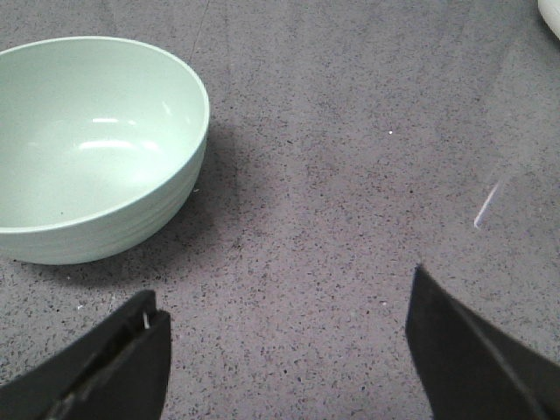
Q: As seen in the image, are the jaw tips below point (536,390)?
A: nope
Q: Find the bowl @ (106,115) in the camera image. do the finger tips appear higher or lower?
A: lower
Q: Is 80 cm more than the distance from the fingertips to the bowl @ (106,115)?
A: yep
